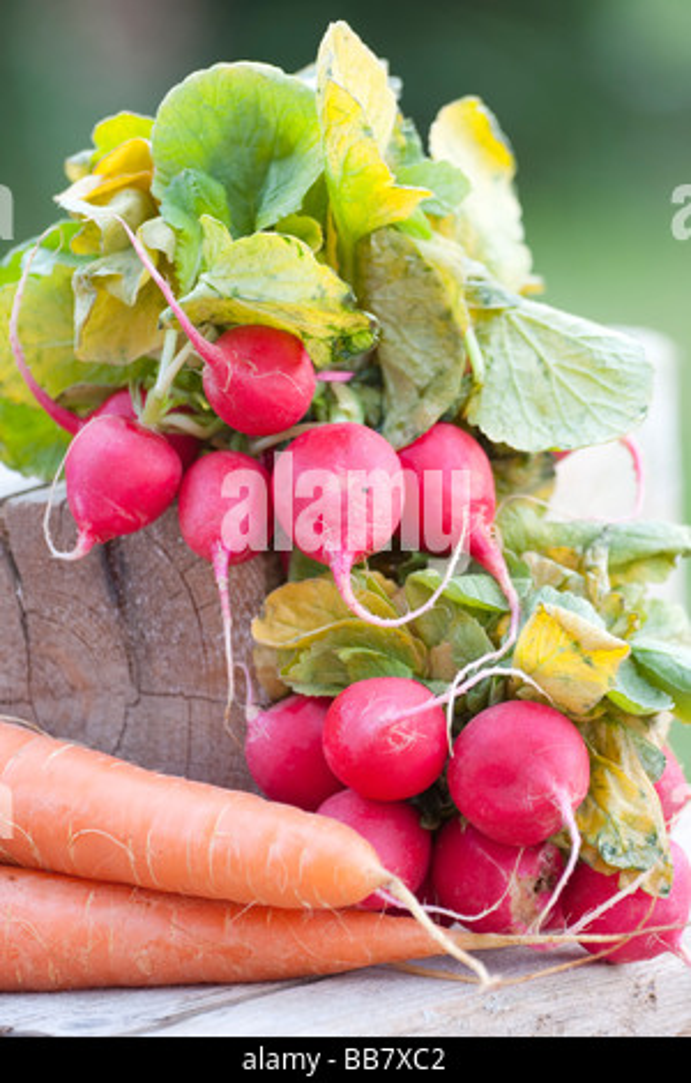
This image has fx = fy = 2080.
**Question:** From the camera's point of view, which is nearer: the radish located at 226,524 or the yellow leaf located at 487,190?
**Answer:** The radish, it seems.

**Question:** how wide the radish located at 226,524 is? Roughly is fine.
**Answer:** Around 2 centimeters across.

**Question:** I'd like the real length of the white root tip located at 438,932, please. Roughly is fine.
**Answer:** It comes to about 3 centimeters.

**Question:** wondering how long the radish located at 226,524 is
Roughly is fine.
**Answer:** I'd put the radish located at 226,524 at 6 centimeters.

